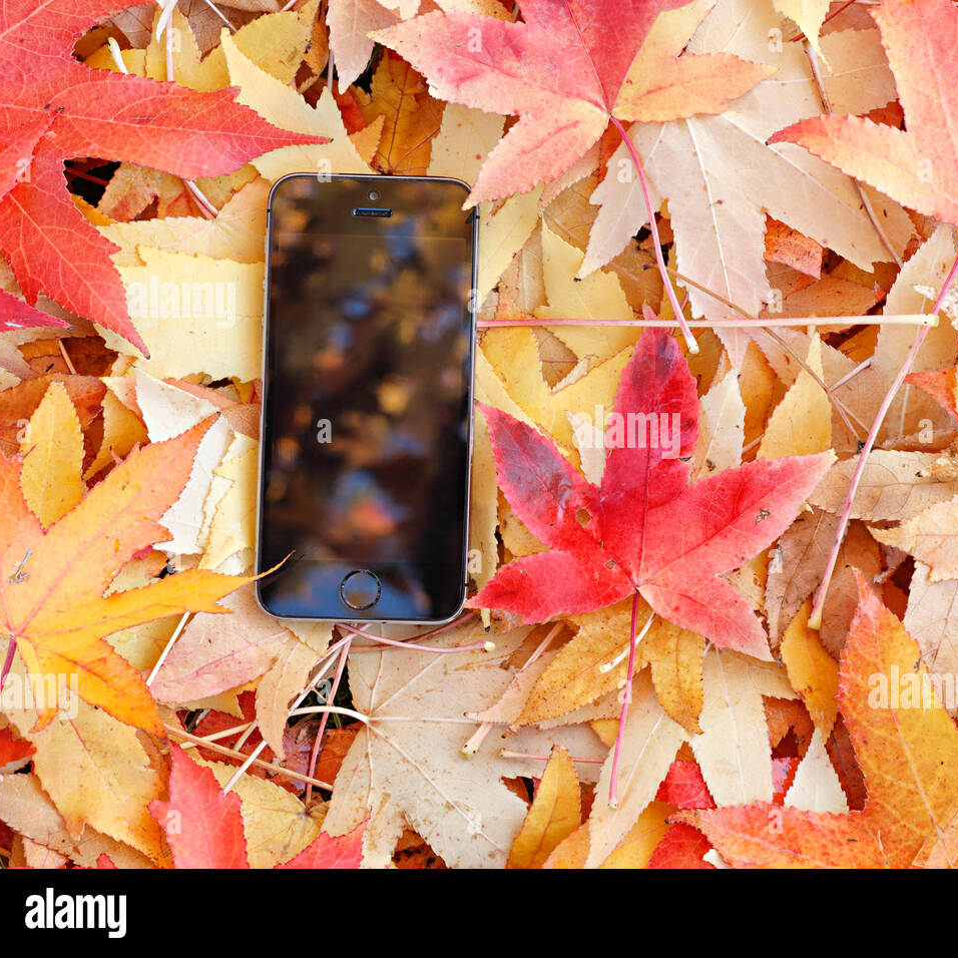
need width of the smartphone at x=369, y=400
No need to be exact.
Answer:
60 millimeters
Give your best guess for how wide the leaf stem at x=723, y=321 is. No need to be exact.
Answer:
2 millimeters
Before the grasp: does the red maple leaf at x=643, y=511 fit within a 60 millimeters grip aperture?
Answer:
No
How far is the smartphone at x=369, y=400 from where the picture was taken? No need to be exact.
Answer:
313 millimeters
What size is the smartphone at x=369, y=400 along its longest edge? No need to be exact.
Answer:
129 millimeters
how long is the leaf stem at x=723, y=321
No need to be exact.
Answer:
125 millimeters
